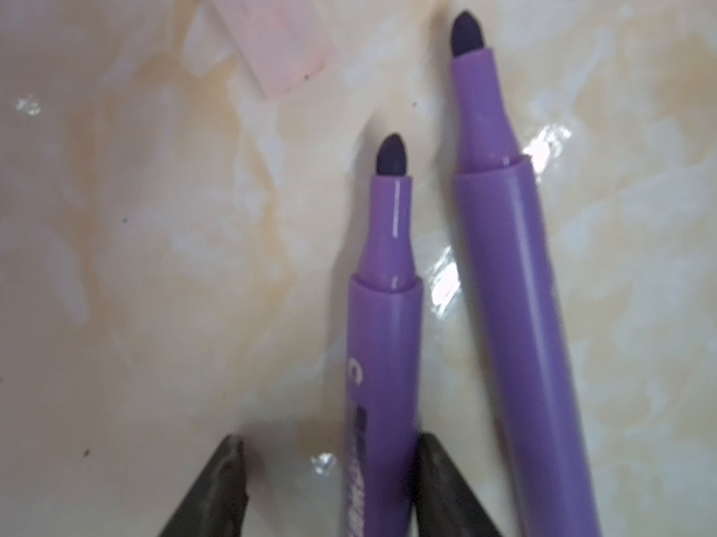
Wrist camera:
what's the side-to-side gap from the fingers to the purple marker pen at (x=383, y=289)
1 cm right.
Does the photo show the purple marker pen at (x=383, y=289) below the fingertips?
No.
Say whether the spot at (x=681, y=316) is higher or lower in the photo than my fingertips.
Higher.
